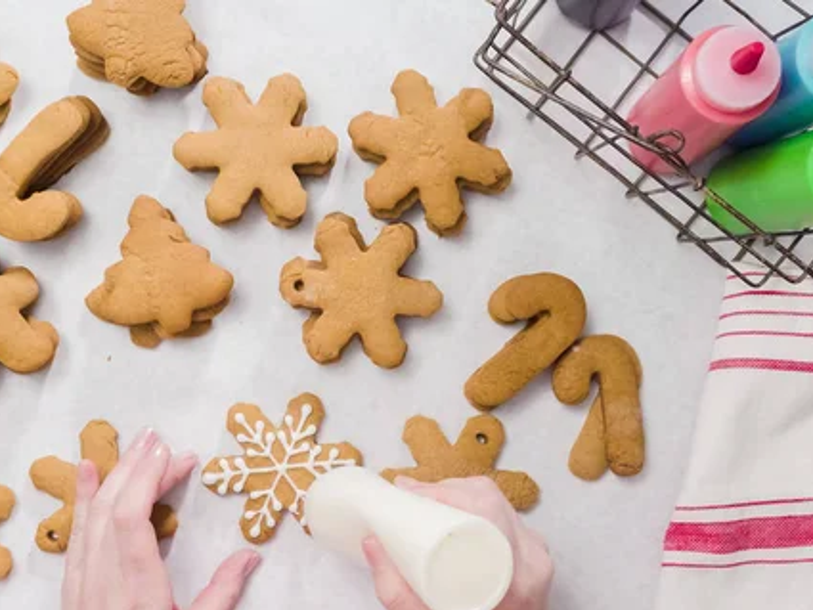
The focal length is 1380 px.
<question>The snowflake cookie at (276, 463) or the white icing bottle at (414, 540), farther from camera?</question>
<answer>the snowflake cookie</answer>
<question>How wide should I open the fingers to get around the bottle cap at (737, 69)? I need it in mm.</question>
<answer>about 41 millimetres</answer>
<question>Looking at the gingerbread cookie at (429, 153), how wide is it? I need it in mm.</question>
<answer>about 85 millimetres</answer>
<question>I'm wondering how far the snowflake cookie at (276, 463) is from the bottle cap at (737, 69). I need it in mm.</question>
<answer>about 315 millimetres</answer>
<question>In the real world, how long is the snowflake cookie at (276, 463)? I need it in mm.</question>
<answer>about 82 millimetres</answer>
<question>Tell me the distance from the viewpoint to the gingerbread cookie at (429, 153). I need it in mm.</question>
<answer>about 755 millimetres</answer>
